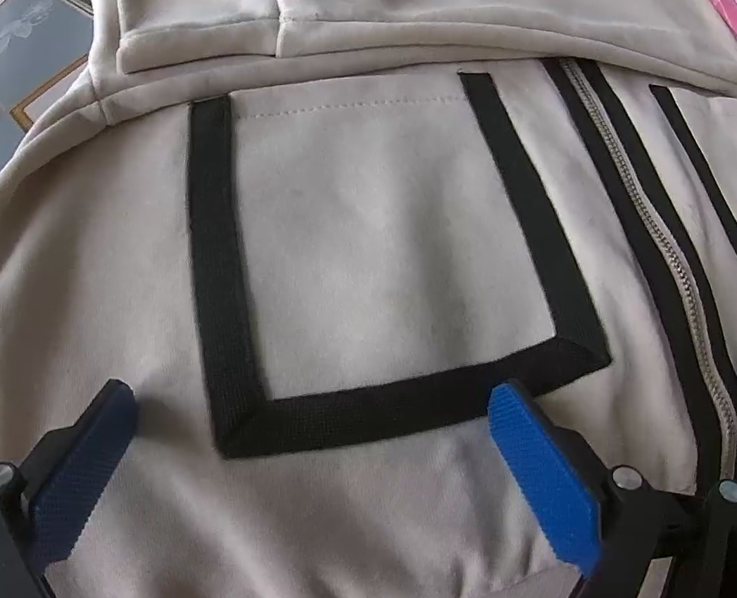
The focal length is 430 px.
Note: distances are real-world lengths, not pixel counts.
The straight-line distance between the spot at x=118, y=181 and the spot at x=550, y=466 is 5.8 inches.
Between the spot at x=82, y=445 and the spot at x=328, y=15, the object deeper in the scene is the spot at x=328, y=15.
In the comparison between the spot at x=388, y=306 and the spot at x=550, y=466, the closer to the camera is the spot at x=550, y=466.
From the lens, the spot at x=118, y=181 is about 4.8 inches away.
The distance from the camera to the spot at x=260, y=414 is 4.2 inches.
The range from the camera to the spot at x=477, y=540 is 3.9 inches.
